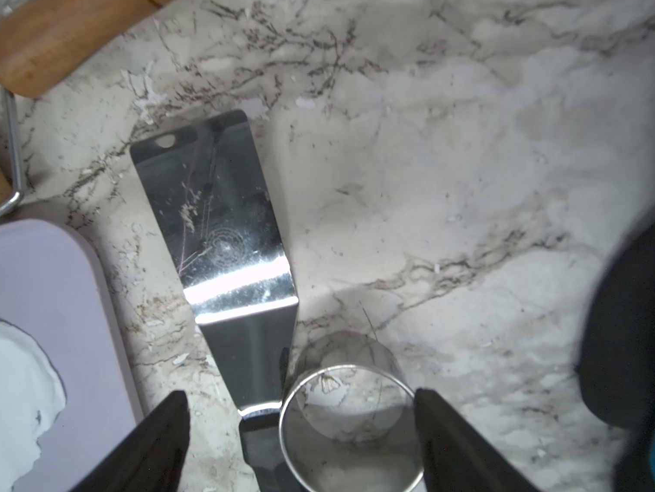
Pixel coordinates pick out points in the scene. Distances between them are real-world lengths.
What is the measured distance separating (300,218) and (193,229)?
0.058 metres

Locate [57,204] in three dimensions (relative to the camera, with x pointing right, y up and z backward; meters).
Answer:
(-0.159, 0.023, -0.153)

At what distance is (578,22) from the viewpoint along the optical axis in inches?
5.74

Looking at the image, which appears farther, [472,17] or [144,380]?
[144,380]

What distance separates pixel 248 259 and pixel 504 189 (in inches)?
5.27

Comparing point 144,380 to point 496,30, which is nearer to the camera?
point 496,30

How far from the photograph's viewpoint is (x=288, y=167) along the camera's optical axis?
15.3cm

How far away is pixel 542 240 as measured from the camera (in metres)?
0.160

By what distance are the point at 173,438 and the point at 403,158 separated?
0.473 feet

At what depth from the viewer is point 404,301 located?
6.43 inches

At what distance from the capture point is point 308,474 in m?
0.144

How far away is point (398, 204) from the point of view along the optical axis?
15.6 centimetres

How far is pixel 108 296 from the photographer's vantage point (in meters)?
0.154

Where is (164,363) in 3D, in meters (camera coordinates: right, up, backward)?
(-0.101, -0.067, -0.168)

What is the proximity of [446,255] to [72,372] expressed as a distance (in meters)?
0.233

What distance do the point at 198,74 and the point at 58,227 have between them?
10.8 cm

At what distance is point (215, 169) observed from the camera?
0.455 ft

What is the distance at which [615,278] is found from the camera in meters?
0.160

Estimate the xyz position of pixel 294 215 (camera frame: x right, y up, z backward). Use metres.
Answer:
(-0.019, 0.016, -0.157)

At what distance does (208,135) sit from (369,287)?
0.110 metres
